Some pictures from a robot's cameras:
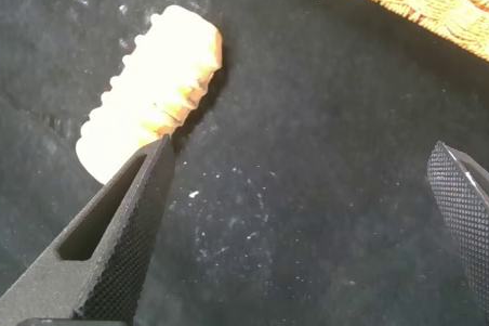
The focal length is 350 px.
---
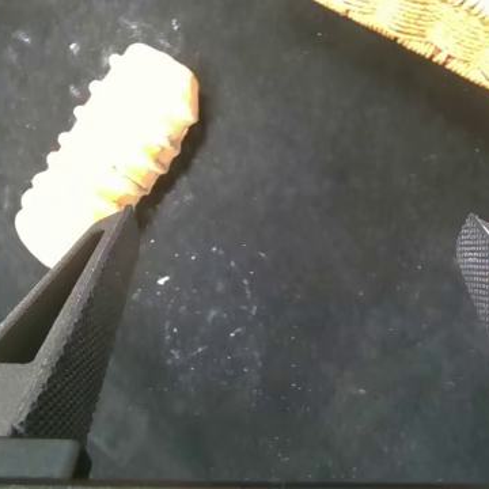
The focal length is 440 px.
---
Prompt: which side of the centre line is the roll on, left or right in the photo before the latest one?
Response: left

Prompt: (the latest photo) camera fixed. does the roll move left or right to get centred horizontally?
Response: right

